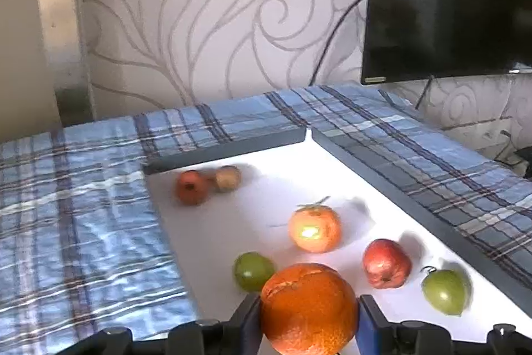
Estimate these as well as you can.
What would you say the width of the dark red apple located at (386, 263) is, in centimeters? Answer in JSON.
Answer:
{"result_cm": 3.3}
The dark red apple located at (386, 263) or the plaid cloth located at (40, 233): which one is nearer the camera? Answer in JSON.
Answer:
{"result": "dark red apple"}
